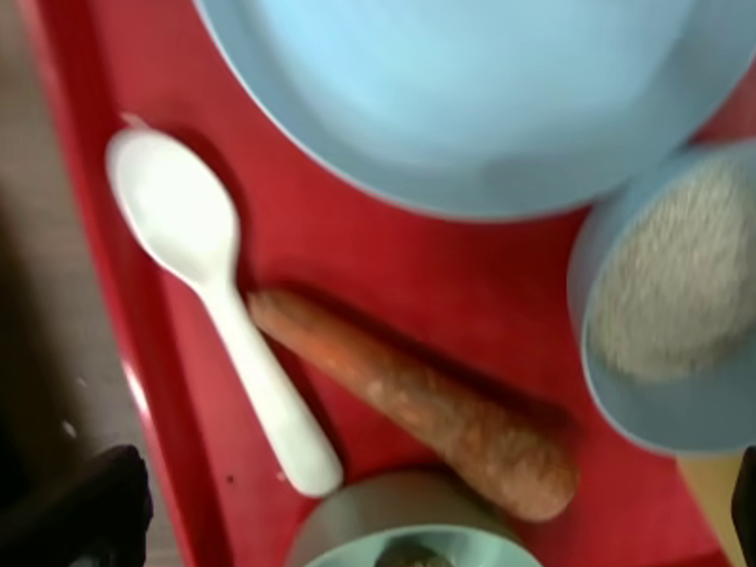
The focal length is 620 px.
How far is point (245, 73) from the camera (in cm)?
18.7
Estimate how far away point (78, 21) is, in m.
0.178
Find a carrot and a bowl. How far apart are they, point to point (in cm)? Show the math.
Carrot: pixel (518, 469), depth ~ 23.3 cm
Bowl: pixel (717, 410), depth ~ 24.3 cm
Difference across the image ~ 8.3 cm
Depth difference = 24.3 - 23.3 = 1.0 cm
Straight-line distance = sqrt(difference across the image**2 + depth difference**2) = sqrt(8.3**2 + 1.0**2) = 8.4 cm
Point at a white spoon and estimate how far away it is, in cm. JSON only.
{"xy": [173, 200], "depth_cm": 19.8}
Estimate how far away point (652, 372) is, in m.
0.253
